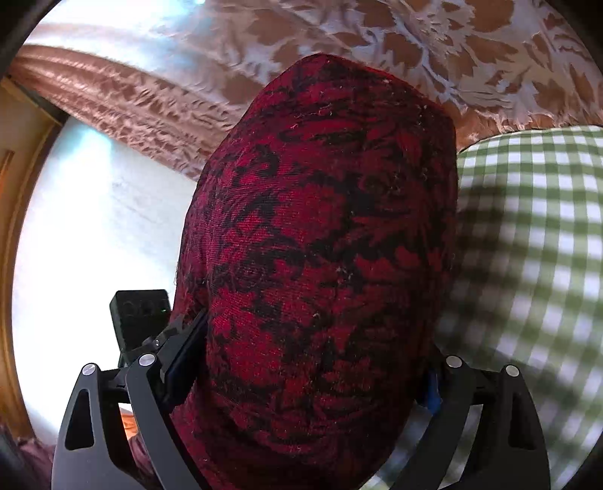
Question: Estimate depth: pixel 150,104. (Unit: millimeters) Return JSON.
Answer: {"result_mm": 378}

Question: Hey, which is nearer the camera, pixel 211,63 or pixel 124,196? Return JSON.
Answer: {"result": "pixel 211,63"}

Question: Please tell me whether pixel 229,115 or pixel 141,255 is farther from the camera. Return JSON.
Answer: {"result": "pixel 141,255"}

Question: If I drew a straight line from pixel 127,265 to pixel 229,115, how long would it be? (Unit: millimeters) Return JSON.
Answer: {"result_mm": 1629}

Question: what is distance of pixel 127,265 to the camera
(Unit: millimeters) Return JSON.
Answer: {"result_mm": 1423}

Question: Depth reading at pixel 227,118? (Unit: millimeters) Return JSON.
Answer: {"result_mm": 397}

